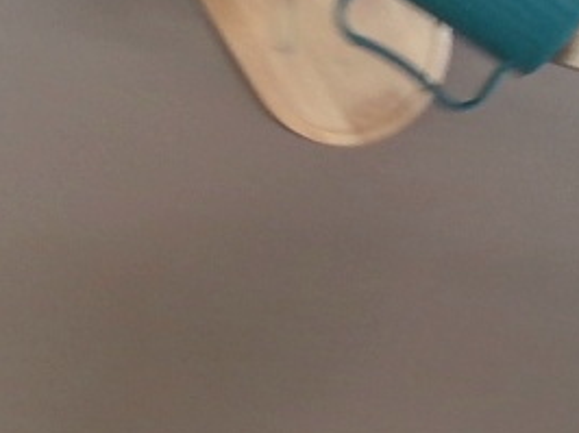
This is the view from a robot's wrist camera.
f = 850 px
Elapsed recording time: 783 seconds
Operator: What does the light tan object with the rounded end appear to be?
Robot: It appears to be a shallow tray or a board.
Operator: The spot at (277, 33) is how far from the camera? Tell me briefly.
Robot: About 0.558 m.
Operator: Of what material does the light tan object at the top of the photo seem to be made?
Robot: It seems to be made of wood.
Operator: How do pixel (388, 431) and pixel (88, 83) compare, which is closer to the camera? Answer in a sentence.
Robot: Pixel (88, 83) is nearer.
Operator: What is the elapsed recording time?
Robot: The elapsed recording time is 783 seconds.
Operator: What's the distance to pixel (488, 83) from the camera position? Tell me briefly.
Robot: About 0.563 m from the camera.
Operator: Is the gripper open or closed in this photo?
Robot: This cannot be determined, as no gripper fingers can be clearly identified in the photo.
